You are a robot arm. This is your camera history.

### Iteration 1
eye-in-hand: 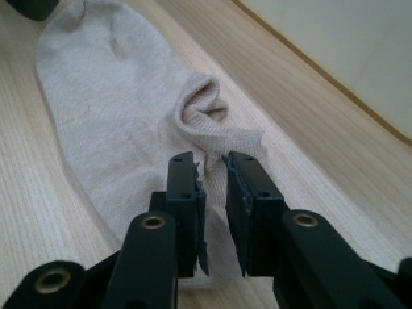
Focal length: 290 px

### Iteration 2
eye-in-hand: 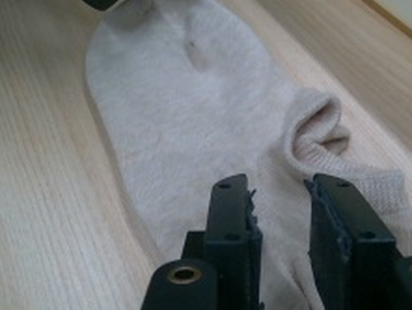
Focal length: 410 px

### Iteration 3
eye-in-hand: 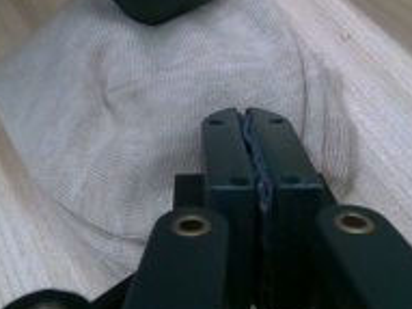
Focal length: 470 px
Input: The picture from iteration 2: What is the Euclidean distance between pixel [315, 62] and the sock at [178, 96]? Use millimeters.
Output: 65 millimeters
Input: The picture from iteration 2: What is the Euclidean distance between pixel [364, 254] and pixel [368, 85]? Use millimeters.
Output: 126 millimeters
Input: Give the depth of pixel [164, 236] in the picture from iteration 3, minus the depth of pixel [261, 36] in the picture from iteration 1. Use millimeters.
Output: -124 millimeters
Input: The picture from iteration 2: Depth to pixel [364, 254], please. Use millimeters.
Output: 64 millimeters
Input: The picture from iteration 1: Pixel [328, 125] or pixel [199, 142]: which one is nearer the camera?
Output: pixel [199, 142]
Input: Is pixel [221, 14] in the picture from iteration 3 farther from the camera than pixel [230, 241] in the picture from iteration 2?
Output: yep
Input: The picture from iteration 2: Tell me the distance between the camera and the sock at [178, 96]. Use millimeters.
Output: 175 millimeters
